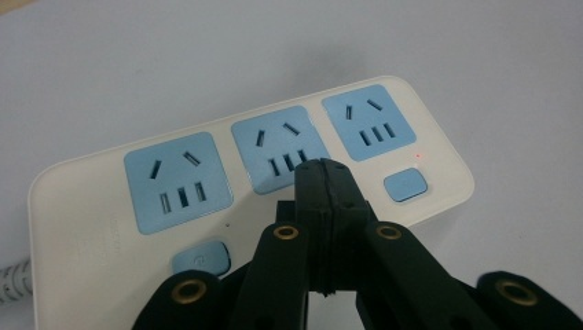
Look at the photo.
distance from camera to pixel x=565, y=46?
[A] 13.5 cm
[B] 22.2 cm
[B] 22.2 cm
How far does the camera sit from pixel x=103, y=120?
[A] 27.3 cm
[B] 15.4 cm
[B] 15.4 cm
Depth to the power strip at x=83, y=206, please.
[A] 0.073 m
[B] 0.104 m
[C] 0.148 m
[B] 0.104 m
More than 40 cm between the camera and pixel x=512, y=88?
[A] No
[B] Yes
[A] No
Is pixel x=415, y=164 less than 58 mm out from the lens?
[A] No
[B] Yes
[A] No
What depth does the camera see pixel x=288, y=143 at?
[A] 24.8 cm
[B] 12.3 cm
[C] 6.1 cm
[B] 12.3 cm
